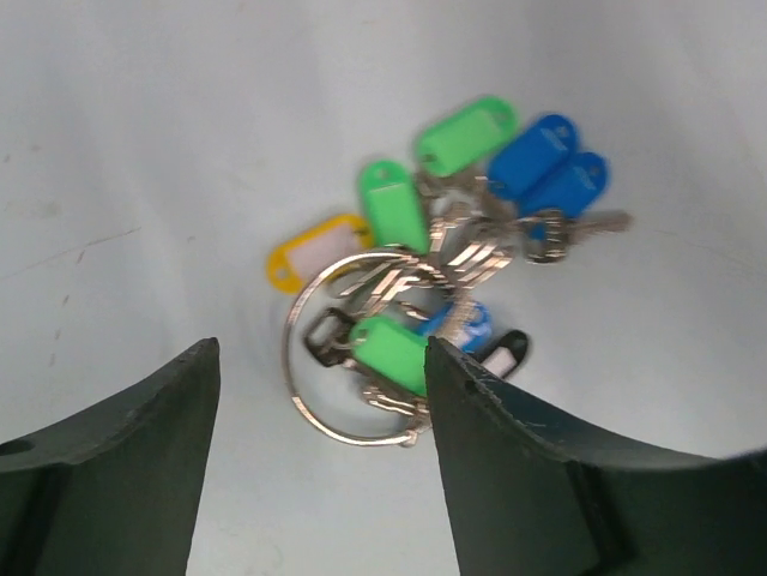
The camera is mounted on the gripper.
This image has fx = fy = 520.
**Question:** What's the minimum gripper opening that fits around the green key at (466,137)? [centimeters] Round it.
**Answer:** Approximately 2 centimeters

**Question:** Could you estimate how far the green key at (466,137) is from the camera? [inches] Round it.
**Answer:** Approximately 9 inches

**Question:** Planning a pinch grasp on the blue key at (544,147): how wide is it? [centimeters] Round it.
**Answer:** Approximately 2 centimeters

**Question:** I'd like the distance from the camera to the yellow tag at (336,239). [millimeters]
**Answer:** Approximately 226 millimeters

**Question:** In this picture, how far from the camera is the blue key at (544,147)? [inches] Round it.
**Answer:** Approximately 9 inches

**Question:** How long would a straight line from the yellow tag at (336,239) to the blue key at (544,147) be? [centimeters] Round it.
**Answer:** Approximately 10 centimeters

